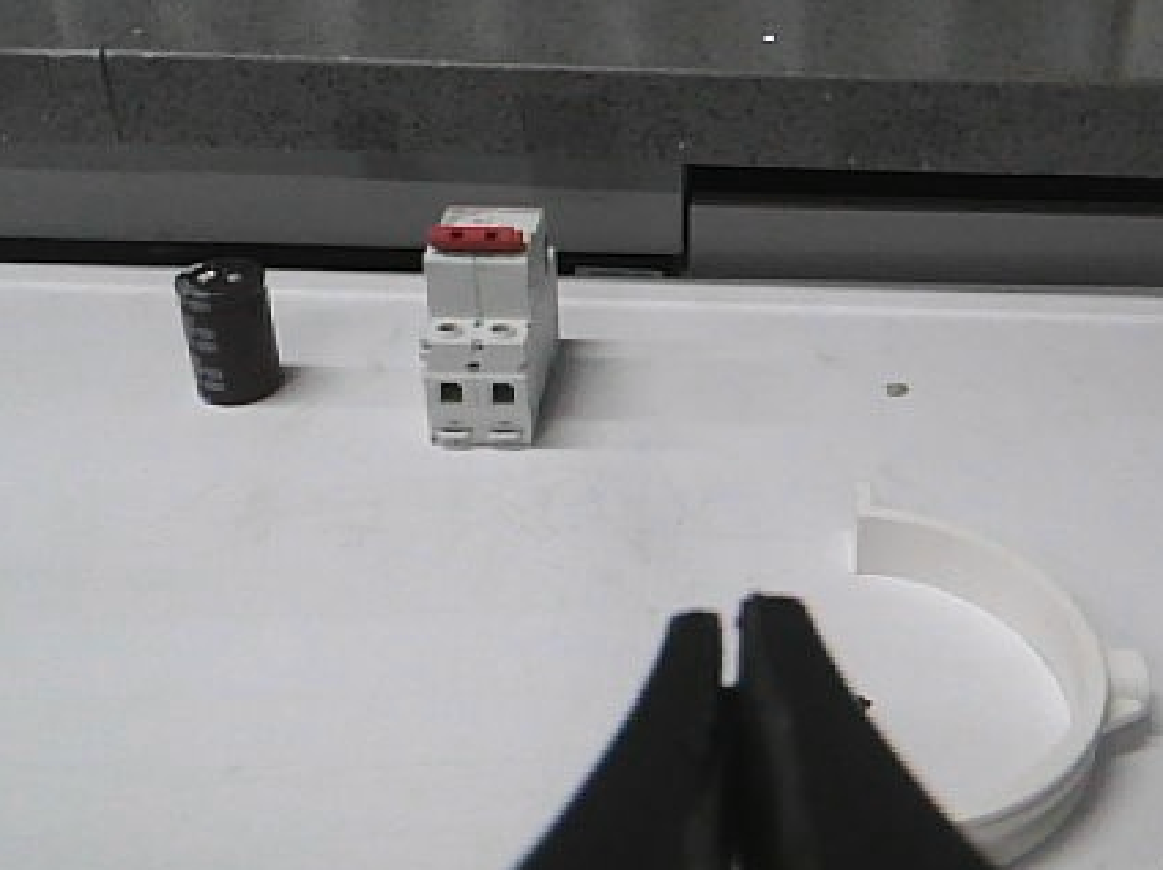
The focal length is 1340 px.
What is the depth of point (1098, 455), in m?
0.471
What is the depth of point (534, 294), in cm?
46.8
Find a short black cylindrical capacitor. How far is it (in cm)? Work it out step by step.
Location: (225, 302)
Opposite edges: (215, 262), (244, 404)
Size in the image = √((244 - 215)² + (404 - 262)²) = 145 px
Real size ≈ 5.2 cm
Distance = focal length · real size / size in the image = 1340 · 5.2 / 145 = 48.1 cm
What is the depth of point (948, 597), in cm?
40.1
